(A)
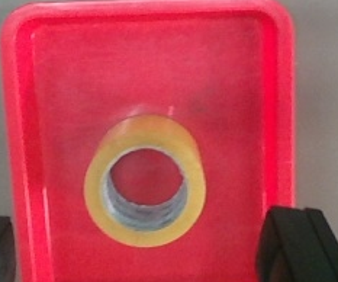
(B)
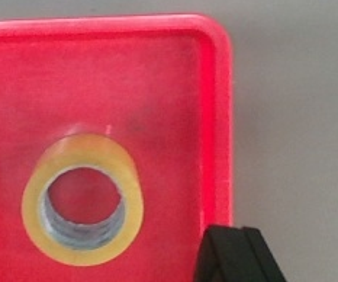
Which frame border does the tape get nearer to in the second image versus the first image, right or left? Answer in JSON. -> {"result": "left"}
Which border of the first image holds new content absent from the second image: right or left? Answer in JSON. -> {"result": "left"}
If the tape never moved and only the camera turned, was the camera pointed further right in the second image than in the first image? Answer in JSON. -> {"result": "yes"}
